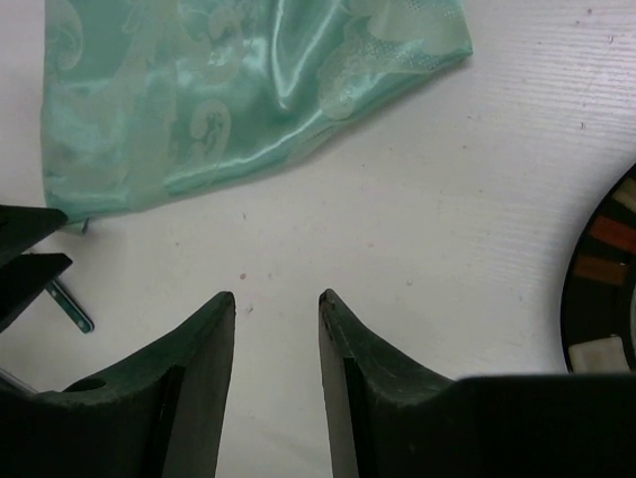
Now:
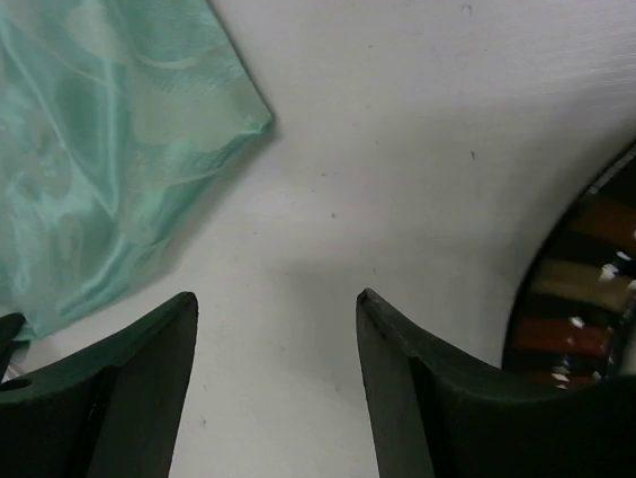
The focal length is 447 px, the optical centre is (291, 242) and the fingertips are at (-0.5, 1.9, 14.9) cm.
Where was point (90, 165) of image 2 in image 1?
[285, 55]
